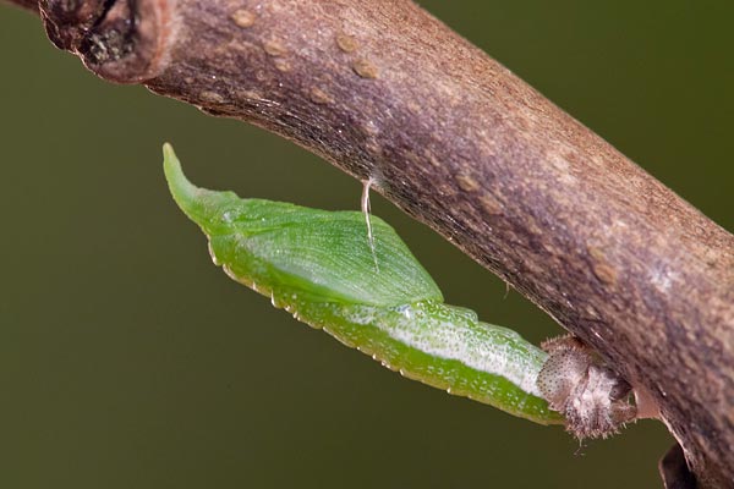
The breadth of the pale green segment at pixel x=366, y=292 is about 0.006 meters.
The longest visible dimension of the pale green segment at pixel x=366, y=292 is 0.022 meters.
